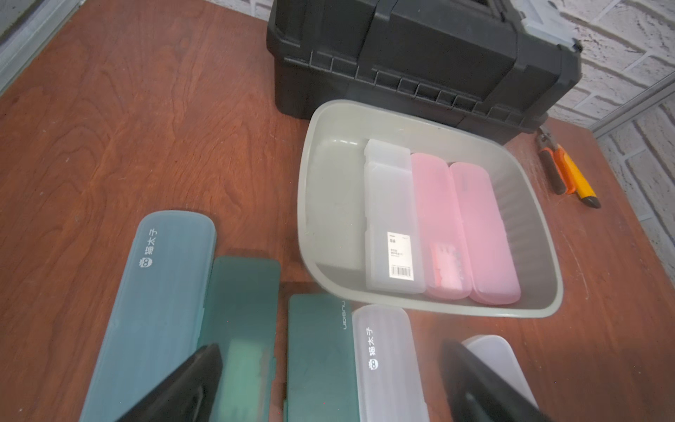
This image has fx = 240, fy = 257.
Q1. How far do I shift left or right to line up with the dark green case at (322, 394)?
A1. 0.010 m left

Q2. How far forward is the light blue case at (155, 317), measured from the fingertips along where the gripper points?
A. 0.095 m
B. 0.048 m
A2. A.

Q3. Forward gap along the gripper's axis between gripper tips and the dark green case at (322, 394)?
A. 0.033 m
B. 0.065 m
C. 0.129 m
D. 0.256 m
A3. B.

Q4. If you want to line up with the light blue case at (155, 317), is it a left or a right move?
A. right
B. left
A4. B.

Q5. Work out whether, in its camera frame, the gripper shifts up or down to point straight at the dark green case at (322, 394).
A. up
B. down
A5. B.

